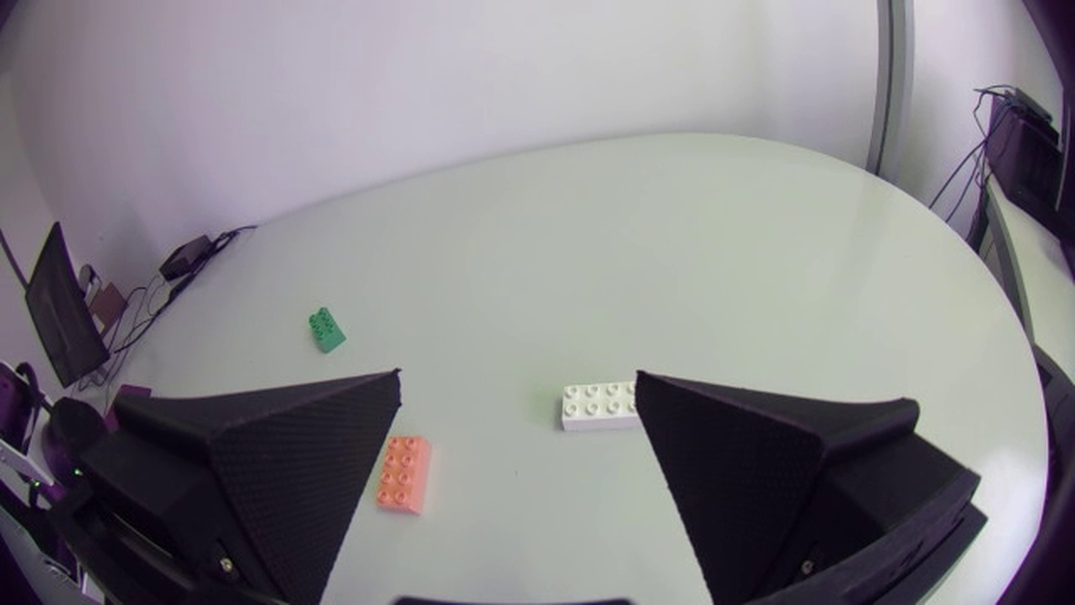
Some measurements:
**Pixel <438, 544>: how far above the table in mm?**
0 mm

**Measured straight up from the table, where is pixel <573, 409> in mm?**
20 mm

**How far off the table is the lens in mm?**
272 mm

